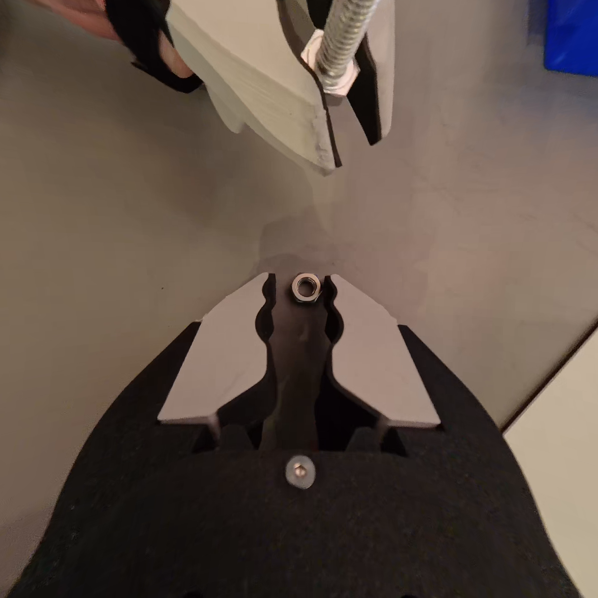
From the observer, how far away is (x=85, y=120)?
0.158 metres

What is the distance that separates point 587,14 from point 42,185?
0.326m

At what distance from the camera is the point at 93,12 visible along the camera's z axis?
0.378ft

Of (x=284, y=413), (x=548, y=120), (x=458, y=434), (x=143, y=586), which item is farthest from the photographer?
(x=548, y=120)

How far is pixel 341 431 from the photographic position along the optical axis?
13.5cm

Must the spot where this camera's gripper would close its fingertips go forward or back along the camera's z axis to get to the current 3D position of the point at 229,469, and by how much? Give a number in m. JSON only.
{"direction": "back", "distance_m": 0.094}

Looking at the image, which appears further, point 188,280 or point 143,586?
point 188,280

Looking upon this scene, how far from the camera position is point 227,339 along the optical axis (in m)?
0.084

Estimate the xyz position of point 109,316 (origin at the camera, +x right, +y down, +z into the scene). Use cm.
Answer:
(-10.7, 1.0, 14.2)

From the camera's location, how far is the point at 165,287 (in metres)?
0.145

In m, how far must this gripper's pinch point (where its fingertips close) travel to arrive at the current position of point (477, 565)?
0.119

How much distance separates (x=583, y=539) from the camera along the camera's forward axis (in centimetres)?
12.7

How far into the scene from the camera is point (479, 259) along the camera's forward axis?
5.97 inches

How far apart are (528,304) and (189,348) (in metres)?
0.184

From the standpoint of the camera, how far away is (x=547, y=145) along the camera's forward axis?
16.3cm

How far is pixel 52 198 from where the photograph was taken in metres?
0.151

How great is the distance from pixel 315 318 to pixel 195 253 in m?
0.080

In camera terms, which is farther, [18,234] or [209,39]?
[18,234]

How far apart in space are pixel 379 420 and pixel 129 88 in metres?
0.234

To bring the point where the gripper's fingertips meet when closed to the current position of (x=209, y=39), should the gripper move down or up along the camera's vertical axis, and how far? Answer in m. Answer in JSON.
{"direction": "up", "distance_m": 0.054}

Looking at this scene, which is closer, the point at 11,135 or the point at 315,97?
the point at 315,97

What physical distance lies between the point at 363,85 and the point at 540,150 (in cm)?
16.0

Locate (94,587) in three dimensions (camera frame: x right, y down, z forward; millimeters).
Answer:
(-30, 42, 36)

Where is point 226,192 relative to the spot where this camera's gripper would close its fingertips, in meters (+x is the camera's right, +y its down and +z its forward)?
(-0.046, -0.055, 0.012)

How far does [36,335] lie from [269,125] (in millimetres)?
167

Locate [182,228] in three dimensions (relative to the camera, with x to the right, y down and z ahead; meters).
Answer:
(-0.070, -0.042, 0.150)

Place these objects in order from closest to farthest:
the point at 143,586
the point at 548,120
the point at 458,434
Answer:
the point at 143,586
the point at 458,434
the point at 548,120
